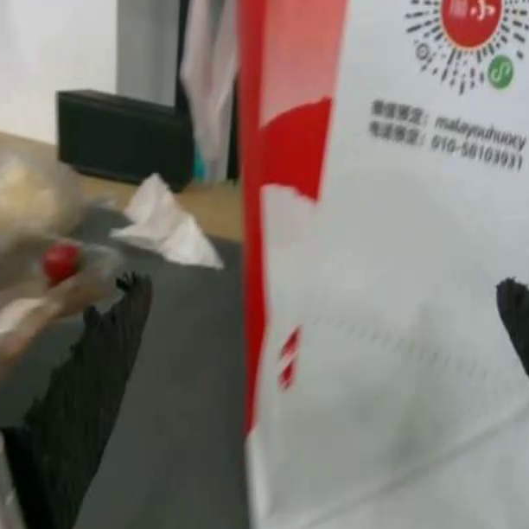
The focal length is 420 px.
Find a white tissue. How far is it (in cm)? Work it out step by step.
Location: (162, 228)
Endpoints: (129, 202), (218, 255)
Span in the image = √((218 - 129)² + (255 - 202)²) = 104 px
True span ≈ 11.2 cm
Depth = focal length × true span / span in the image = 420 × 11.2 / 104 = 45.2 cm
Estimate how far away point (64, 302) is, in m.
0.323
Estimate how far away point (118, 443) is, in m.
0.245
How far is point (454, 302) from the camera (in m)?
0.166
